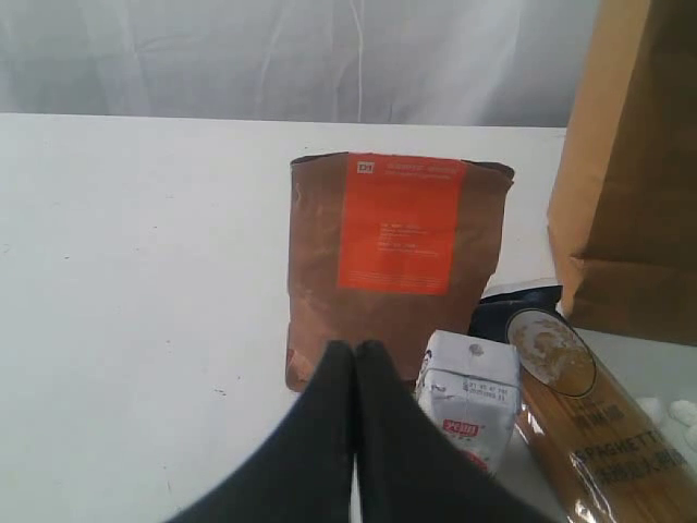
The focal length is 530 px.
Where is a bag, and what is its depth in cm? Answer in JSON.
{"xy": [395, 234], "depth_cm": 30.6}
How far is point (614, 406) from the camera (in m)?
0.340
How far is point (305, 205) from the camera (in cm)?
30.1
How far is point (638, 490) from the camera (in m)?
0.297
